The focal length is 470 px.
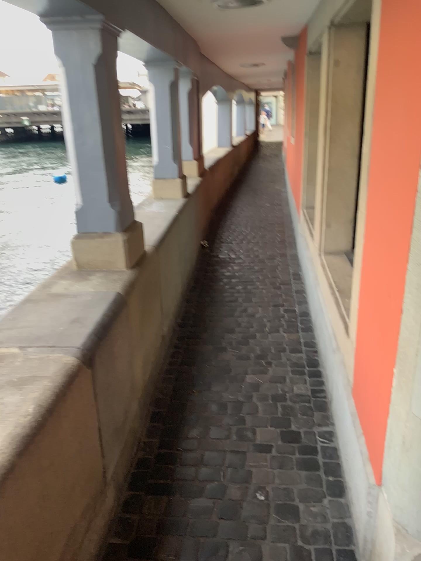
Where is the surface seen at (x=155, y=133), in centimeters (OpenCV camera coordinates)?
(-46, -120, 397)

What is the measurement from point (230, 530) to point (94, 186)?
159 centimetres

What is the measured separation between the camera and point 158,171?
406 cm

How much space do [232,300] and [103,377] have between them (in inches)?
82.0

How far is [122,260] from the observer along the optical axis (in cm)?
231

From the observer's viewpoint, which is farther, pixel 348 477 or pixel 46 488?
pixel 348 477

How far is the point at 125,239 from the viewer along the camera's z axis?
233cm

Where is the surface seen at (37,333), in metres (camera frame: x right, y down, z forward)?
(-0.62, 0.21, 1.67)

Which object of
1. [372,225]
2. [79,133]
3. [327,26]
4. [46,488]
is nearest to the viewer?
[46,488]

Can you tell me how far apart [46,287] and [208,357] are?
1.17m

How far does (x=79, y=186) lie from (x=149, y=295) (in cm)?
71

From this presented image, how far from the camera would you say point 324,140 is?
2.98m

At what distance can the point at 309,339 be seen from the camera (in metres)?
3.06

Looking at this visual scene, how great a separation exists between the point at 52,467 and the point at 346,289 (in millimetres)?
1657

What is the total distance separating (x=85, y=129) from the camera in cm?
212

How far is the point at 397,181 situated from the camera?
4.35ft

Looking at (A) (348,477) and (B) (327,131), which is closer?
(A) (348,477)

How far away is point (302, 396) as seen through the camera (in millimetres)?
2467

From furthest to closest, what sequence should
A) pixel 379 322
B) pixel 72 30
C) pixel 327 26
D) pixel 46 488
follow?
1. pixel 327 26
2. pixel 72 30
3. pixel 379 322
4. pixel 46 488

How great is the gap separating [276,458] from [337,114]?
201cm

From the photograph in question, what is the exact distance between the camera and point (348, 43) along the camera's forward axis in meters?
2.65

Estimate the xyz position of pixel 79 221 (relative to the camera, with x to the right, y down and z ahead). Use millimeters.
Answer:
(-644, -262, 2295)

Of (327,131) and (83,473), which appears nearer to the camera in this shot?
(83,473)
